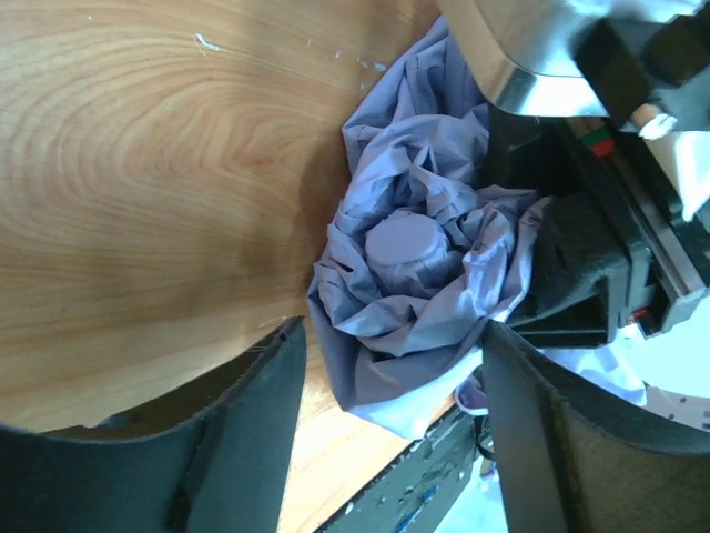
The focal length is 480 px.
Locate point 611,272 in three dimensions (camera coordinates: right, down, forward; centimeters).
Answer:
(6.2, 0.1, 11.1)

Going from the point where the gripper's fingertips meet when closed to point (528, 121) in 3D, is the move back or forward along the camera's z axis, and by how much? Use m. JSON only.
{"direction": "back", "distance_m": 0.019}

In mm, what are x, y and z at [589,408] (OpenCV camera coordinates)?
(40, 24, 79)

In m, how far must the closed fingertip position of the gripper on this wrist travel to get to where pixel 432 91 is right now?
0.096

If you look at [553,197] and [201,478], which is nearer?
[201,478]

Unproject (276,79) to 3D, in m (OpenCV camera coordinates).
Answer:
(-0.022, -0.054, 0.141)

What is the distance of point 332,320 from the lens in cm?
14.6

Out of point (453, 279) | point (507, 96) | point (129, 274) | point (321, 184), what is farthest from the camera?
point (321, 184)

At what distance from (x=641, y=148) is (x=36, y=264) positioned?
138mm

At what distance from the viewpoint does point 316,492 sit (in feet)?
0.731

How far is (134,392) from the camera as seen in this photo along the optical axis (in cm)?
12.9

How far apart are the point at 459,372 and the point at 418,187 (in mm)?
57

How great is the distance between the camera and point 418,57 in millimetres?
183

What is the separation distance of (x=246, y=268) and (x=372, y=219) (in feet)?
0.136

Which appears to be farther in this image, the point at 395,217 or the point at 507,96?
the point at 395,217

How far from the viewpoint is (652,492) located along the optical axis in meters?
0.049

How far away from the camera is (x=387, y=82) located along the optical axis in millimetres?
179

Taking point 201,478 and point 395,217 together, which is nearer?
point 201,478

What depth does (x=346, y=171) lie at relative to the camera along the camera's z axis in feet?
0.593

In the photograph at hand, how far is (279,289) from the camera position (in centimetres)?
16.6

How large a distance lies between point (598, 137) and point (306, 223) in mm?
96

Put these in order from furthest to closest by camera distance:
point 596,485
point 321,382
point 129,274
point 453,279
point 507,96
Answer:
1. point 321,382
2. point 453,279
3. point 129,274
4. point 507,96
5. point 596,485

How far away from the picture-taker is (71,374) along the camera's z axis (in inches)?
4.48

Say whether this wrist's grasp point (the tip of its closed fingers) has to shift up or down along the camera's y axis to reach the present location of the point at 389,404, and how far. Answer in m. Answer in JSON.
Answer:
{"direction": "down", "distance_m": 0.023}

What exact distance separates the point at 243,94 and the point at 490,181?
7.7 cm

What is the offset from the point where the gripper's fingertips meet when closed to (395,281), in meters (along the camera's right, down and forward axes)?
(0.000, -0.015, -0.007)

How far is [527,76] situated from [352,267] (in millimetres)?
82
